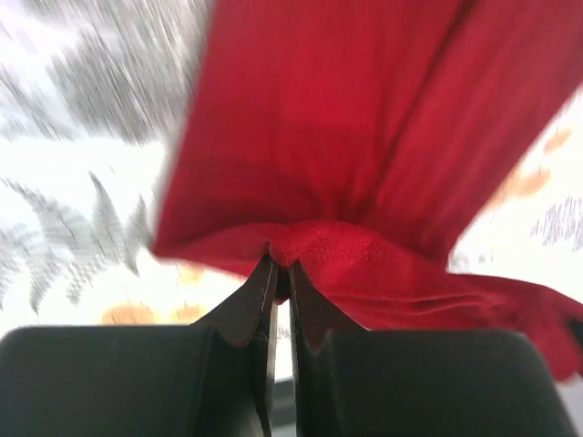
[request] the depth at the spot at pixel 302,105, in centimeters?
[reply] 18.6 centimeters
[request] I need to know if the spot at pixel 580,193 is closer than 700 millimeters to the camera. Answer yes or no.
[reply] Yes
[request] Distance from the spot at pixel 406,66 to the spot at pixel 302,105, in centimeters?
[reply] 5.9 centimeters
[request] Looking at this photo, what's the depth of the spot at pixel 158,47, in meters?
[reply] 0.153 meters
